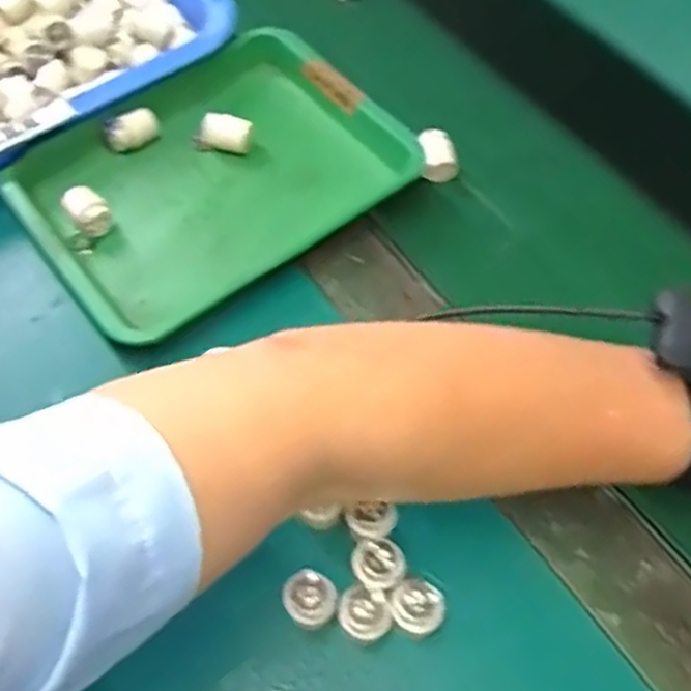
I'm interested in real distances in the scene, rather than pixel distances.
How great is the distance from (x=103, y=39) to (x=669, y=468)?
0.43m

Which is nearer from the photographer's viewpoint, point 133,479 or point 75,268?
point 133,479

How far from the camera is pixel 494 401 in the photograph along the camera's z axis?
0.30 m

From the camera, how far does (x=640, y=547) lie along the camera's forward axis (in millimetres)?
381

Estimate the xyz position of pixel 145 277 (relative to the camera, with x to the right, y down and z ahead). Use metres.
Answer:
(-0.116, -0.040, 0.448)

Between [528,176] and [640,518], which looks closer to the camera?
[640,518]

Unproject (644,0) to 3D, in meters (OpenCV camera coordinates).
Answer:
(0.227, -0.264, 0.615)

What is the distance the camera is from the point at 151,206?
473 mm

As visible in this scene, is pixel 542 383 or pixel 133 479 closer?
pixel 133 479

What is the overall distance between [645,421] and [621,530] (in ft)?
0.26

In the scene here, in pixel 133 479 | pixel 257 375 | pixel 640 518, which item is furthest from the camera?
pixel 640 518

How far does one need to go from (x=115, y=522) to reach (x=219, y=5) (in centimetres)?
39.7

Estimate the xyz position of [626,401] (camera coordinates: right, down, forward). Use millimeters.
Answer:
(110, 22, 324)

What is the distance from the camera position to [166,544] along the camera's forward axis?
0.23m

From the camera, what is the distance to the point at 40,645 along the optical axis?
0.717 feet

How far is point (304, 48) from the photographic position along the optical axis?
535 mm

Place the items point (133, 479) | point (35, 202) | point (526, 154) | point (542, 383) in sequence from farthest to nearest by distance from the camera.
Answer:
1. point (526, 154)
2. point (35, 202)
3. point (542, 383)
4. point (133, 479)

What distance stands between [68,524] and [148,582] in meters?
0.03

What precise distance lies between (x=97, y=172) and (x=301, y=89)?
0.484 ft

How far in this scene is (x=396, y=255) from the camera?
0.47 metres

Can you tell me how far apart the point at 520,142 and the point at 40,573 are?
0.42m

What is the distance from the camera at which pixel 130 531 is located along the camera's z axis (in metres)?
0.22

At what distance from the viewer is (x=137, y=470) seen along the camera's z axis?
9.26 inches
